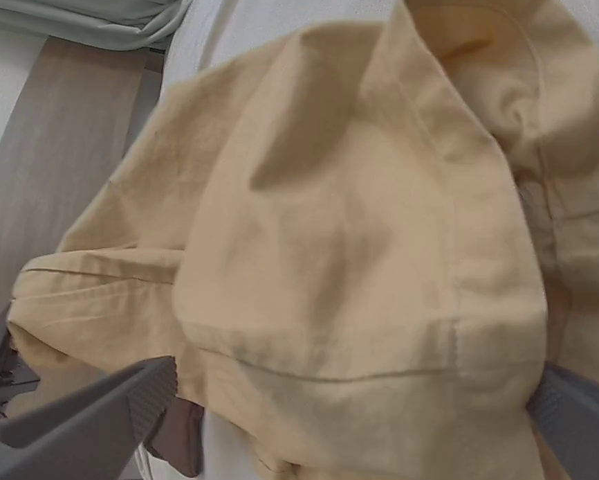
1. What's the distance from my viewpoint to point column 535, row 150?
Approx. 7.8 centimeters
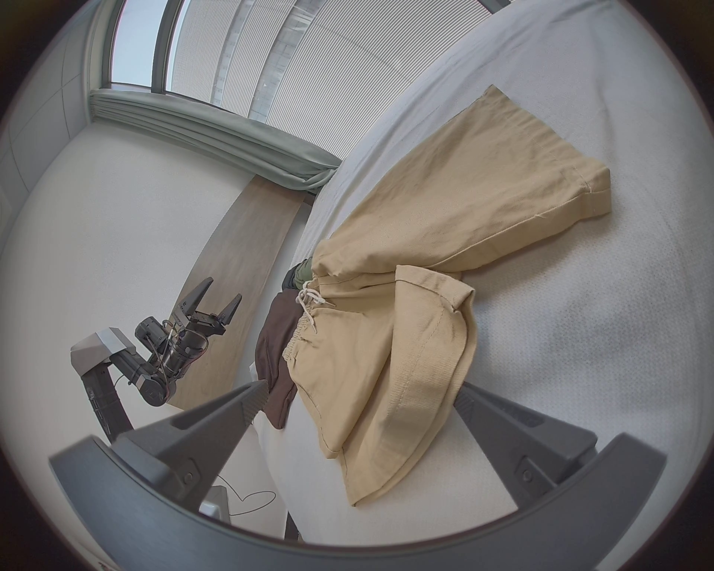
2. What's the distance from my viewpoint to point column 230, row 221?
Approx. 96.0 centimeters
